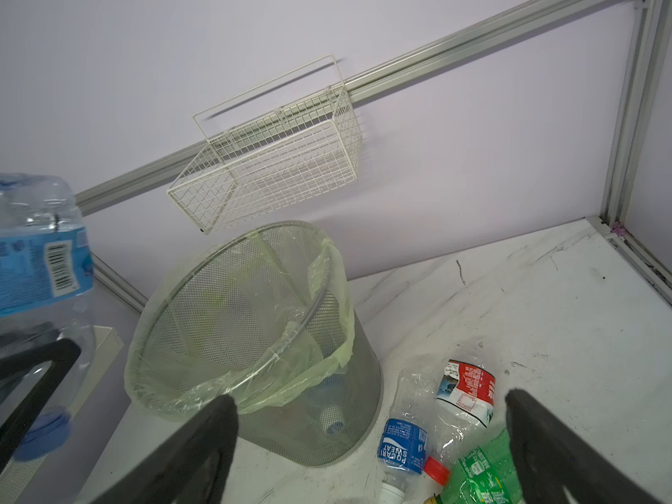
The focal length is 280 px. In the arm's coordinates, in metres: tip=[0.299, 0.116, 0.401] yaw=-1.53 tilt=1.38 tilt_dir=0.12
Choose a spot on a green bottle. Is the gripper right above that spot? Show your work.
Green bottle: at (482, 480)
Where the gripper would land: below the picture
Gap right in the picture ~ 0.012 m
Gap up in the picture ~ 0.058 m
Picture right, in the arm's axes = (cos(yaw), sin(yaw)) = (cos(-1.53), sin(-1.53)) = (0.041, -0.999)
Picture up, in the arm's axes = (-sin(yaw), cos(yaw)) = (0.999, 0.041)
Move = gap right * picture right + gap up * picture up = 0.012 * (0.041, -0.999) + 0.058 * (0.999, 0.041) = (0.058, -0.010) m
New position = tip + move = (0.299, 0.116) + (0.058, -0.010) = (0.357, 0.106) m
Distance to move = sqrt(0.058**2 + (-0.010)**2) = 0.059 m
Lined up (within 0.02 m)? 0.059 >= 0.02, so no
